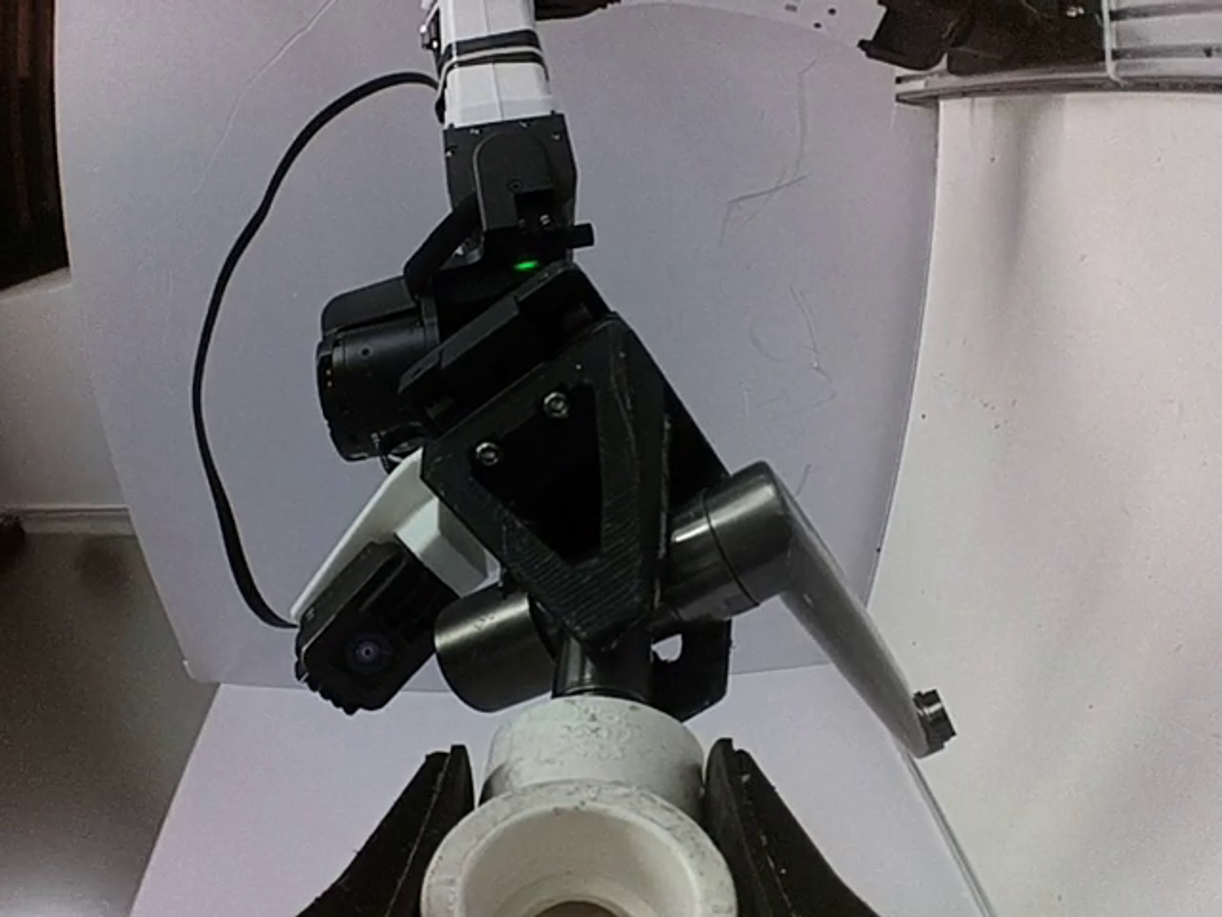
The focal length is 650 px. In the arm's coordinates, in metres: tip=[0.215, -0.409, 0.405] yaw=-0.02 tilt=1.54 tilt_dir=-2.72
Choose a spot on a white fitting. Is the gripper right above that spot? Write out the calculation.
White fitting: at (583, 822)
Going straight down, the gripper lands at: (597, 775)
Error right in the picture ≈ 0.010 m, after correcting for the viewing angle (in raw pixels, the point is left of the landing spot)
Error up in the picture ≈ 0.019 m, after correcting for the viewing angle (in raw pixels, the point is below the landing spot)
Picture right, in the arm's axes = (cos(yaw), sin(yaw)) = (cos(-0.02), sin(-0.02)) = (1.000, -0.020)
Picture up, in the arm's axes = (-sin(yaw), cos(yaw)) = (0.020, 1.000)
Move = error right * picture right + error up * picture up = 0.010 * (1.000, -0.020) + 0.019 * (0.020, 1.000) = (0.010, 0.019) m
Target = tip + move = (0.215, -0.409) + (0.010, 0.019) = (0.225, -0.390) m
Length of the move = sqrt(0.010^2 + 0.019^2) = 0.021 m
Lined up (within 0.02 m)? 0.021 >= 0.02, so no
